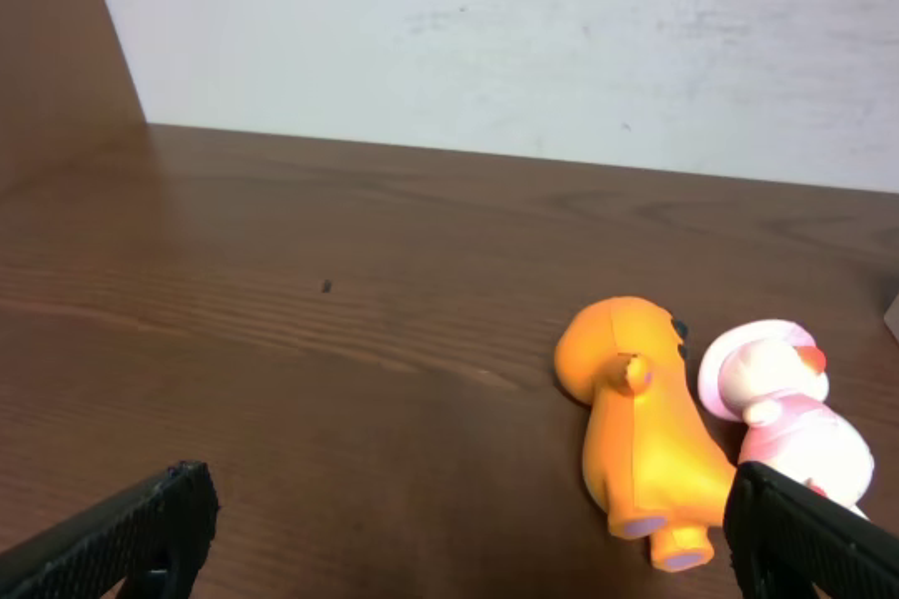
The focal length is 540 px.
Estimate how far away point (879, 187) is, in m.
0.545
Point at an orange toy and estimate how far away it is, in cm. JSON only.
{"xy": [660, 473], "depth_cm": 22.3}
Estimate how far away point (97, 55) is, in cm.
60.4
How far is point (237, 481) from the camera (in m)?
0.272
